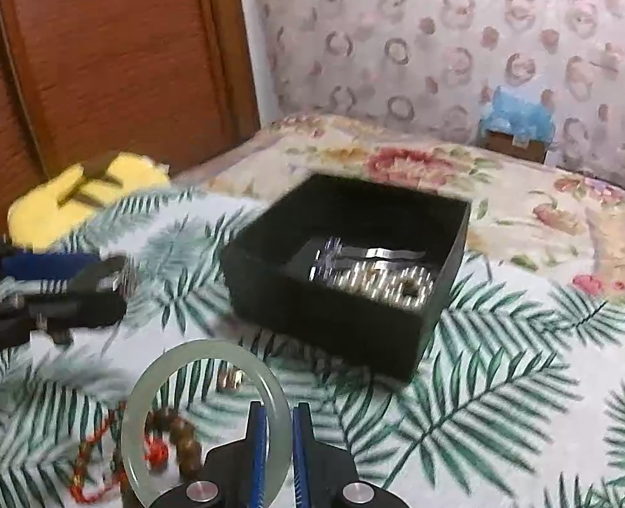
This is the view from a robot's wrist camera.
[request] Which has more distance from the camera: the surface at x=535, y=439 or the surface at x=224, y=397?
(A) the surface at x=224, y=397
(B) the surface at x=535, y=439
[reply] A
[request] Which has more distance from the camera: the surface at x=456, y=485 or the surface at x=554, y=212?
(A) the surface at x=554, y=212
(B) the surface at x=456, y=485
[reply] A
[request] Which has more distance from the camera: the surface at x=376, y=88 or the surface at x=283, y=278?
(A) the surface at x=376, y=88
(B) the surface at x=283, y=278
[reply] A
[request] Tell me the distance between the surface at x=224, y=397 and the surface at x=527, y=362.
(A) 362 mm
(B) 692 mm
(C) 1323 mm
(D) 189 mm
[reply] D
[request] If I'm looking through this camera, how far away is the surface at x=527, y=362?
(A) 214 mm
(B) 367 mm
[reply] A
